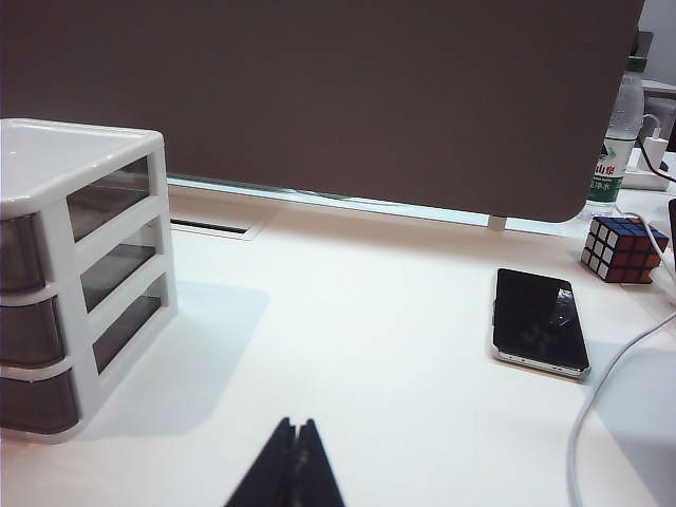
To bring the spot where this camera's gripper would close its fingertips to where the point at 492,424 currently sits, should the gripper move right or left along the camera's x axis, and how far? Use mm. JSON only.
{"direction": "right", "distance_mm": 107}

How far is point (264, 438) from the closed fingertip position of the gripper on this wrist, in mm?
226

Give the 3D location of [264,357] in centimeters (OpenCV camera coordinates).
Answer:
(-6.2, 8.3, 37.7)

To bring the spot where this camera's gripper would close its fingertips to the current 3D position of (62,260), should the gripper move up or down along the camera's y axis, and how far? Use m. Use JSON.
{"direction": "up", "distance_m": 0.033}

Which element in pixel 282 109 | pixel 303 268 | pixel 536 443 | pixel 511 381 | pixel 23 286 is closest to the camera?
pixel 23 286

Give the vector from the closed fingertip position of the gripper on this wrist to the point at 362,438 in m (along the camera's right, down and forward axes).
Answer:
(0.021, 0.081, 0.209)

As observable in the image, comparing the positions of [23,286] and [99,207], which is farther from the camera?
[99,207]

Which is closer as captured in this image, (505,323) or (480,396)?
(480,396)

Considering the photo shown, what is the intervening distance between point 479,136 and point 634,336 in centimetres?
28.2

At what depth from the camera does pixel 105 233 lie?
30.5cm

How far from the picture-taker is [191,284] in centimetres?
48.1

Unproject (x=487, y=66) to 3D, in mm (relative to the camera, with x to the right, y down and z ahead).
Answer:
(162, -211, 546)

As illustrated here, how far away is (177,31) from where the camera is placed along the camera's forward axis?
2.004 ft

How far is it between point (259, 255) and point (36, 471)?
309 millimetres

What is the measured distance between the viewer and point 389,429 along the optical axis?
0.313 m

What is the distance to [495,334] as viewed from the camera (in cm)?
40.2

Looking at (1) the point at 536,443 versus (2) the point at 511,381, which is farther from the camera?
(2) the point at 511,381

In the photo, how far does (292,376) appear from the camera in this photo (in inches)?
14.12

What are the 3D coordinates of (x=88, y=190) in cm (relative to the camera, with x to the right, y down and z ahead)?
(-16.0, -3.8, 30.3)

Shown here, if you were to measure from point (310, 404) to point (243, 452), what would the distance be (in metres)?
0.057

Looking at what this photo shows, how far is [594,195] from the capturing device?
0.725 meters

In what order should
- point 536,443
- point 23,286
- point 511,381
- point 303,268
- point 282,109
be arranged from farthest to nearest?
point 282,109
point 303,268
point 511,381
point 536,443
point 23,286

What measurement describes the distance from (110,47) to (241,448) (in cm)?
57.9

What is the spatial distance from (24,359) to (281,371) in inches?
6.45

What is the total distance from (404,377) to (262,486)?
29.4 cm

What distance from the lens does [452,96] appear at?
22.41 inches

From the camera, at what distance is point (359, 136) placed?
61.6 cm
